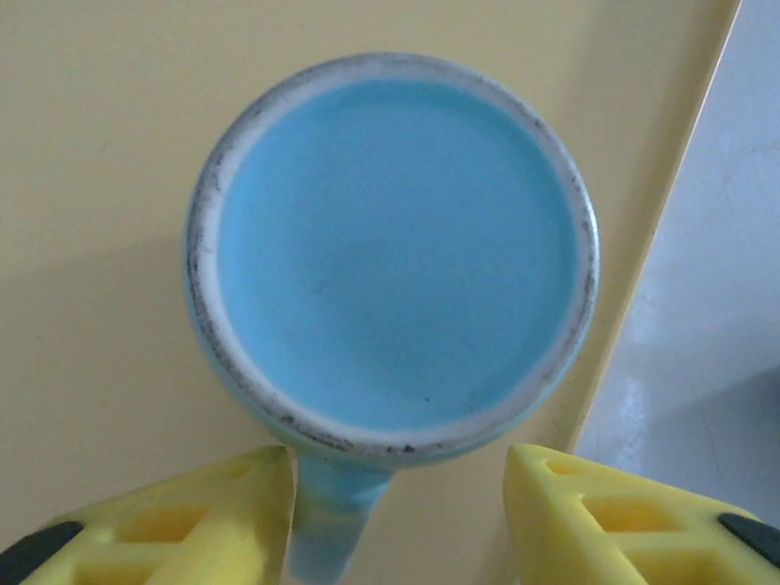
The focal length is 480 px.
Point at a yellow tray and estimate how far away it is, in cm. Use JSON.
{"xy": [98, 122], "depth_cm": 16.5}
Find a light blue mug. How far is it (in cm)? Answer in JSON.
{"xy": [390, 244], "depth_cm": 6.9}
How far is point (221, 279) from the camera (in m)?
0.064
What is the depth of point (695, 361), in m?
0.181
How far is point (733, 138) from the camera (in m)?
0.192
